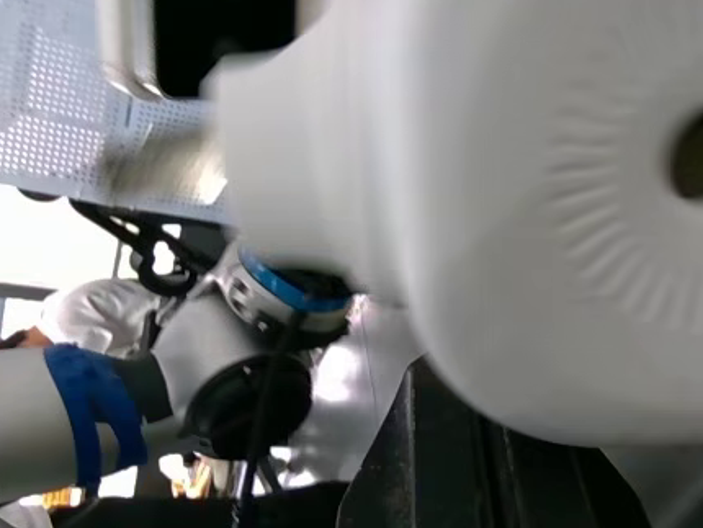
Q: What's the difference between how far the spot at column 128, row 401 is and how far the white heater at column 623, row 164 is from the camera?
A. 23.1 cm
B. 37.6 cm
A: A
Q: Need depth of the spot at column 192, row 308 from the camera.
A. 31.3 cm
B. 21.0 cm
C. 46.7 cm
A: A
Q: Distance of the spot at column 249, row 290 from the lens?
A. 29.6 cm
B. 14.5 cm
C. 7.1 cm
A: A
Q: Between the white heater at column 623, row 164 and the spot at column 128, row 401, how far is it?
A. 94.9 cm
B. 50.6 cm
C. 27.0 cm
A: C
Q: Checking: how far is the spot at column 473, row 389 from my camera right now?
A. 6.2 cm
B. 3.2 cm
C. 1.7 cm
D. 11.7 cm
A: A
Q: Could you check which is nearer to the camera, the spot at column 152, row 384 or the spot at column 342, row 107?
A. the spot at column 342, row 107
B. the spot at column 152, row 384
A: A
